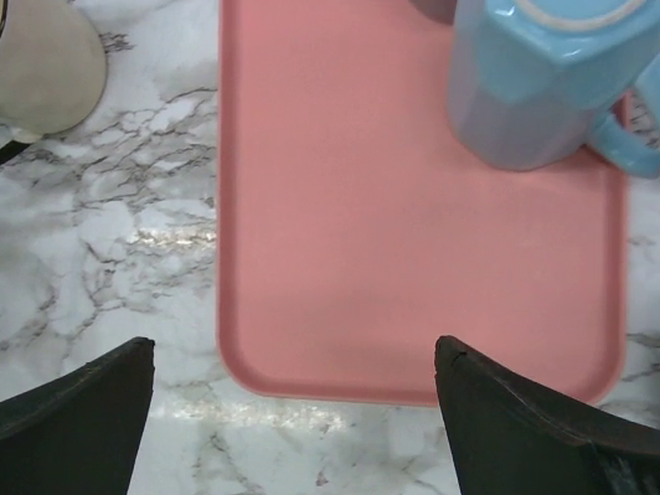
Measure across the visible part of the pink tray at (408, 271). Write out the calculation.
Physical span ≈ 22.4 cm
Edges: (217, 196), (627, 196)
Span in the image = 627 − 217 = 410 px
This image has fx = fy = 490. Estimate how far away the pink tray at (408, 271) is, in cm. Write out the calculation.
Distance from the camera = focal length × physical span / span in the image = 490 × 22.4 / 410 = 26.8 cm
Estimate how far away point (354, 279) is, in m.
0.28
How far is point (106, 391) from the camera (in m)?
0.11
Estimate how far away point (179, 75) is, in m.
0.31
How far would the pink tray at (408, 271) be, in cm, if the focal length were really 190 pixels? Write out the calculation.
Distance from the camera = focal length × physical span / span in the image = 190 × 22.4 / 410 = 10.4 cm
